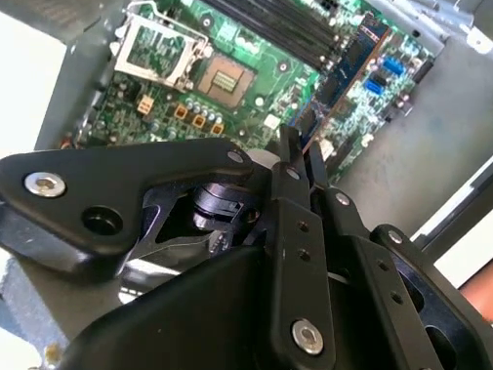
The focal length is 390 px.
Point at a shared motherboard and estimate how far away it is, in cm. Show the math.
Location: (241, 37)
Edges: (125, 21), (383, 124)
Size in the image = sqrt((383 - 125)**2 + (124 - 21)**2) = 278 px
True size ~ 24.8 cm
Depth = focal length * true size / size in the image = 390 * 24.8 / 278 = 34.8 cm
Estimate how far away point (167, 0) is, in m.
0.302
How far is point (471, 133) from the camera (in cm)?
28.7
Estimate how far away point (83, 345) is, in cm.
5.3
